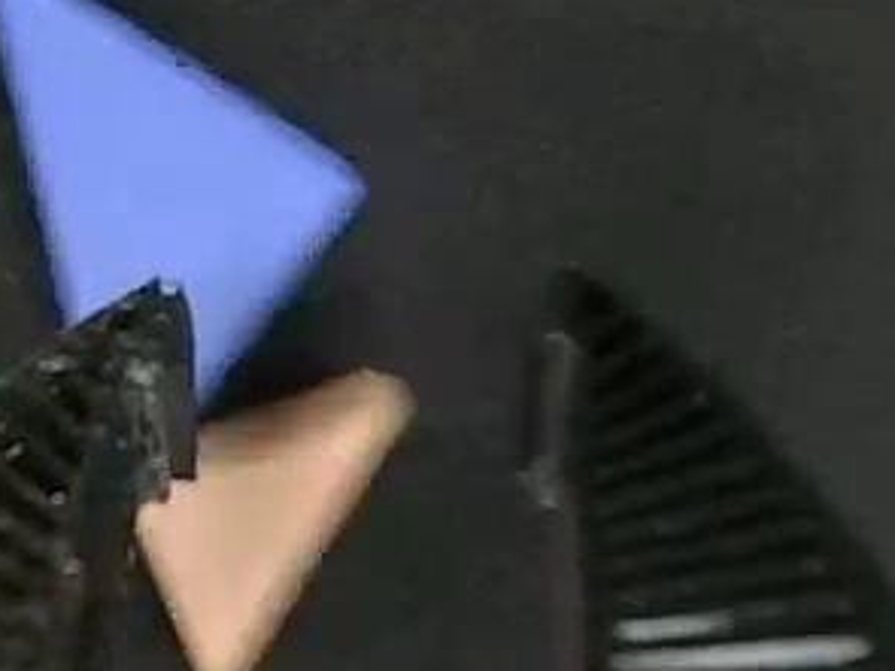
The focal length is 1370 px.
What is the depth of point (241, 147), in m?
0.158
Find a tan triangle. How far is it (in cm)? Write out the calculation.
Position in the image: (262, 505)
Endpoints: (174, 627), (328, 380)
Span in the image = √((328 - 174)² + (627 - 380)²) = 291 px
True span ≈ 3.8 cm
Distance = focal length · true span / span in the image = 1370 · 3.8 / 291 = 17.9 cm
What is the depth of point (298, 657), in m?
0.198
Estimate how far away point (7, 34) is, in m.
0.149
